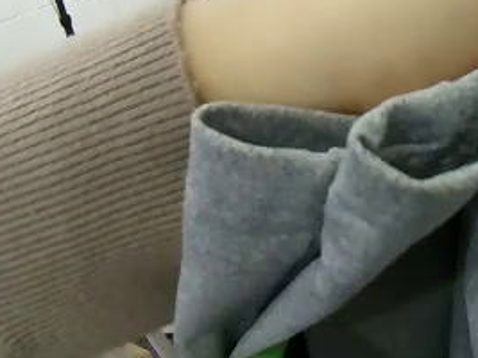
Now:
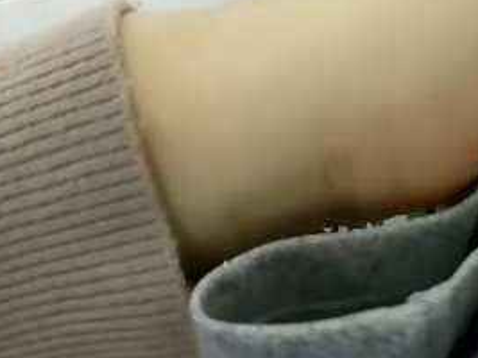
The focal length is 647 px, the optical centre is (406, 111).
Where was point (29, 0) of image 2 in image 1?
out of view
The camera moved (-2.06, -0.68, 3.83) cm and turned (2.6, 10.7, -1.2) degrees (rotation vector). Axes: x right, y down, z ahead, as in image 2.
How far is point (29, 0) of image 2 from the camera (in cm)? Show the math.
Same point in image 1: out of view, so can't triangulate
Estimated depth: about 171.4 cm
